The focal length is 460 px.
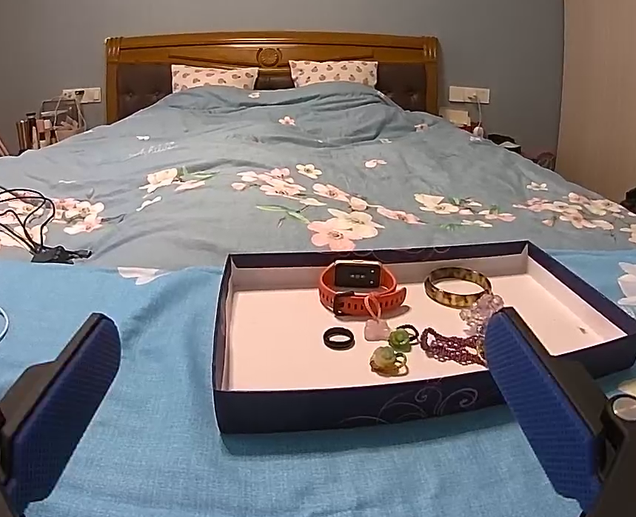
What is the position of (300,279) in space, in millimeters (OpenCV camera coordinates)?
(-16, 19, 407)

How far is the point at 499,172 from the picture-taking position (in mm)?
1203

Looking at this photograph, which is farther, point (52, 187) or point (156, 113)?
point (156, 113)

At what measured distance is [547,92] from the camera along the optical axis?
2.387 metres

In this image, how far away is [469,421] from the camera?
0.833 feet

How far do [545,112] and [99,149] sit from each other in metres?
2.446

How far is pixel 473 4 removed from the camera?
2159 mm

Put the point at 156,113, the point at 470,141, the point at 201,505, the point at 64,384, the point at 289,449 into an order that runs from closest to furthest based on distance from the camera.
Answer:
the point at 64,384
the point at 201,505
the point at 289,449
the point at 470,141
the point at 156,113

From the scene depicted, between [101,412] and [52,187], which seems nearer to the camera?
[101,412]

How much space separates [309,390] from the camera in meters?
0.236

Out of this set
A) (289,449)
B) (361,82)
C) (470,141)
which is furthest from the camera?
(361,82)

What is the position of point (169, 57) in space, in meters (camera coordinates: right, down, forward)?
(-0.776, -1.024, 2.109)

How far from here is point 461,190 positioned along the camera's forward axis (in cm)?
106.8

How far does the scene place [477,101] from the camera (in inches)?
94.18

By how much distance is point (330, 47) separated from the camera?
7.057ft

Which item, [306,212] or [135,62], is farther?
[135,62]

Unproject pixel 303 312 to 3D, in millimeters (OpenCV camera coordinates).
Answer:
(-11, 44, 371)

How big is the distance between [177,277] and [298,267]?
11.0cm

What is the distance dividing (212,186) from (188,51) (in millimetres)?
1687

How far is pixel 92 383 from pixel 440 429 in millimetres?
209

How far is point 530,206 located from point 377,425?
860mm

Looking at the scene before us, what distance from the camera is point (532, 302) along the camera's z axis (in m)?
0.382

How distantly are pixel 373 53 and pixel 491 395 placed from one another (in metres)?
2.229
